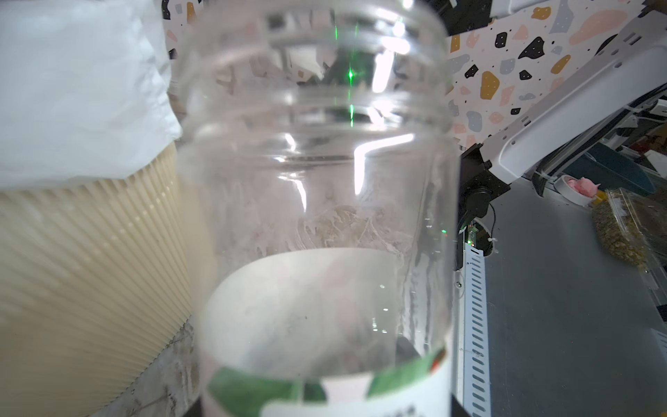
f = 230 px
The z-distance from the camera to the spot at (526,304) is 43 cm.
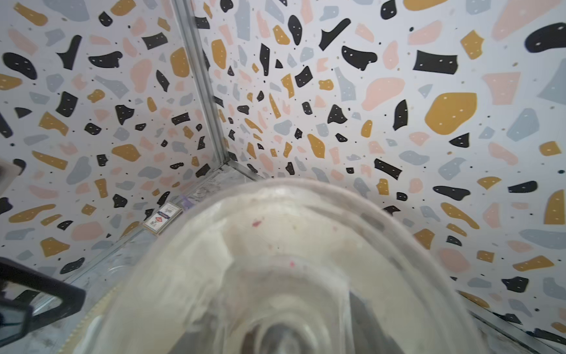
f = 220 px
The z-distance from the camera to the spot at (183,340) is 15 cm.
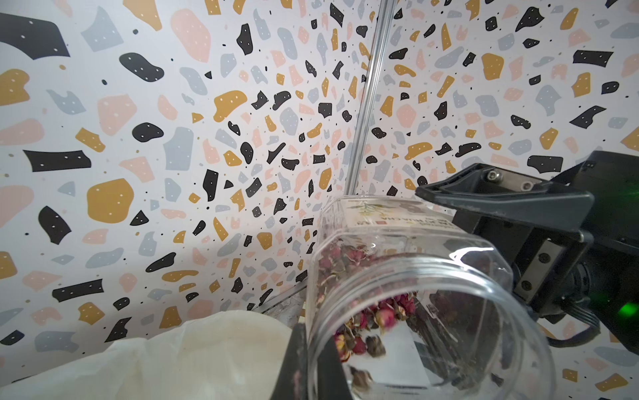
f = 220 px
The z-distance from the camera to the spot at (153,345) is 18 cm.
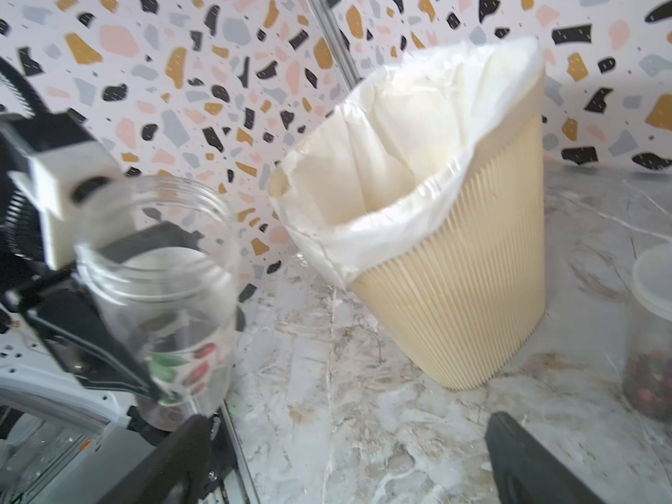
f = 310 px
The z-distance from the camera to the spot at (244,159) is 78 cm.
